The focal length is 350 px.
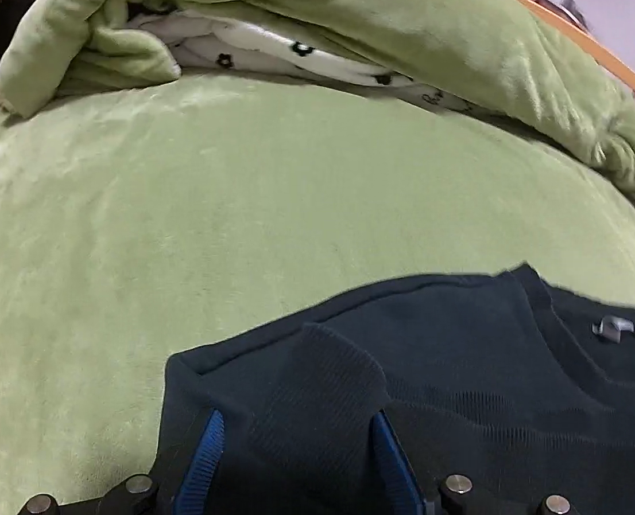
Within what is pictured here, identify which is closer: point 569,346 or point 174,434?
point 174,434

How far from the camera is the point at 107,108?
342 mm

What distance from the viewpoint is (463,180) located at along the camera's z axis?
294mm

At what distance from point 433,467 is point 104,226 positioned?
0.719 feet

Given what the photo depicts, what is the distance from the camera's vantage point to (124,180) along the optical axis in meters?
0.233

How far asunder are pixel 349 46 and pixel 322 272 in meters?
0.316

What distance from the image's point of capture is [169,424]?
0.376 ft

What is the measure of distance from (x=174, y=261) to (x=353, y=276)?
0.098m

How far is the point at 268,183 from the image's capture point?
243mm

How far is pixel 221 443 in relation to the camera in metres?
0.104

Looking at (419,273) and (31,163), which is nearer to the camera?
(419,273)

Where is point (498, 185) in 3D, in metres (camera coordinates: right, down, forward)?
(0.171, -0.076, 0.304)

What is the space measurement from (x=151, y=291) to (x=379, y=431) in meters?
0.132

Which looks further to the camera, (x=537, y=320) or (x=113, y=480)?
(x=537, y=320)

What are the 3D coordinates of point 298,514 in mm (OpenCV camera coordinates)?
(-5, 84, 94)

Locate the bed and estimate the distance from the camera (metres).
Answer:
(131, 244), 0.189 metres

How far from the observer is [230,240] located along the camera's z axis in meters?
0.200

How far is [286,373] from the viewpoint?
12.7cm
